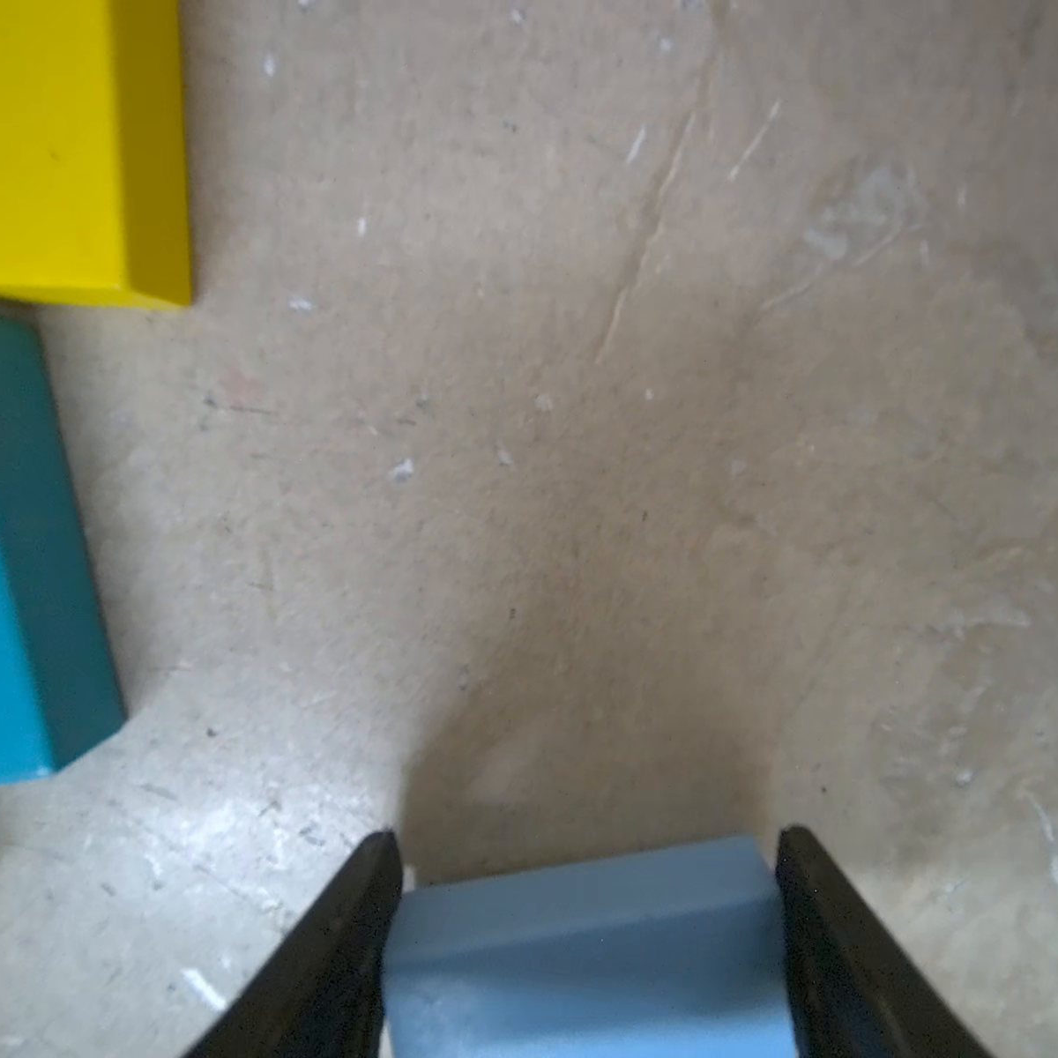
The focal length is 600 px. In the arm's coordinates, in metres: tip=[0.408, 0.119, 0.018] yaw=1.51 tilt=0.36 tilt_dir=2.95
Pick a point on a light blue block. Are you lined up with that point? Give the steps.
Light blue block: pixel (585, 954)
Going straight down, the gripper lands at: (582, 866)
Offset right in the picture ≈ -0.001 m
Offset up in the picture ≈ -0.004 m
Picture right, in the arm's axes = (cos(yaw), sin(yaw)) = (cos(1.51), sin(1.51)) = (0.061, 0.998)
Picture up, in the arm's axes = (-sin(yaw), cos(yaw)) = (-0.998, 0.061)
Move = offset right * picture right + offset up * picture up = -0.001 * (0.061, 0.998) + (-0.004) * (-0.998, 0.061) = (0.004, -0.001) m
Target = tip + move = (0.408, 0.119) + (0.004, -0.001) = (0.412, 0.118) m
Distance to move = sqrt(0.004^2 + (-0.001)^2) = 0.004 m
Lined up (within 0.02 m)? 0.004 < 0.02, so yes
